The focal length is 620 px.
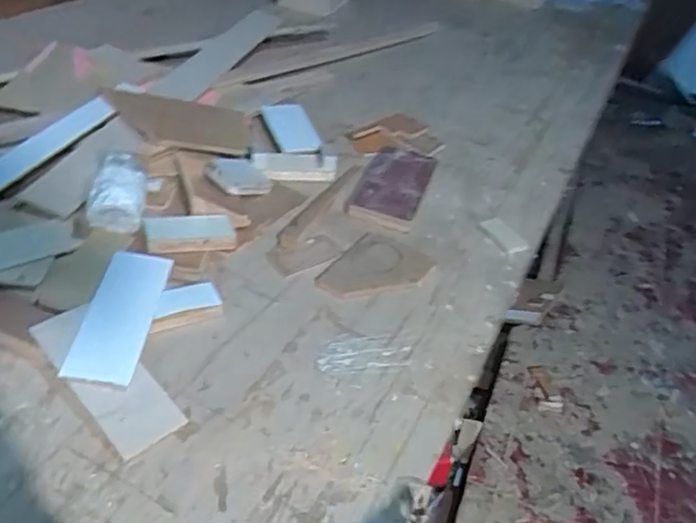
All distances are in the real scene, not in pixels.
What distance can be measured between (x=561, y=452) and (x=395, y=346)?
2.598 feet

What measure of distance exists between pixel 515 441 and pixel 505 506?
0.15m

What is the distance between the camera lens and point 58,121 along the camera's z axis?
0.85m

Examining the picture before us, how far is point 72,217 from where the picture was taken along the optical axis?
0.77 meters

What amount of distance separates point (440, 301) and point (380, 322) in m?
0.09

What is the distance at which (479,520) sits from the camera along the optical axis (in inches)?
45.98

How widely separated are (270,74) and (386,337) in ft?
2.23

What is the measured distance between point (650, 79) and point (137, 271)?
2541 millimetres

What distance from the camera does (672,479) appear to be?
4.093 ft

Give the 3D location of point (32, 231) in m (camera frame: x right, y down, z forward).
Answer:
(-0.372, -0.036, 0.733)

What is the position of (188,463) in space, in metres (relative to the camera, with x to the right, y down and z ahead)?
(-0.138, 0.174, 0.537)

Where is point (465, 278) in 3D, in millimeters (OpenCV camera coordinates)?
(147, 22, 775)

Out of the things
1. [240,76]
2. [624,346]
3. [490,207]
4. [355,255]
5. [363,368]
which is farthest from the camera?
[624,346]

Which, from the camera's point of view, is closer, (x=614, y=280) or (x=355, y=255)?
(x=355, y=255)

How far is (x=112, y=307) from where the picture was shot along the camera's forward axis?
2.083ft

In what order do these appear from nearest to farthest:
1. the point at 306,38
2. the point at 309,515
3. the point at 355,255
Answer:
the point at 309,515, the point at 355,255, the point at 306,38

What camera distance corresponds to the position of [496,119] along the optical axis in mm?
1148

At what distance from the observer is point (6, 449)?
0.53m

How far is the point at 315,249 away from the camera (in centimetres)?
78.8

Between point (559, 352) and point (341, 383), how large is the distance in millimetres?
1062

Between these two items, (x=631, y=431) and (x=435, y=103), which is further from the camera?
(x=631, y=431)

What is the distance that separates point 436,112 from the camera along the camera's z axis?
114.1 centimetres
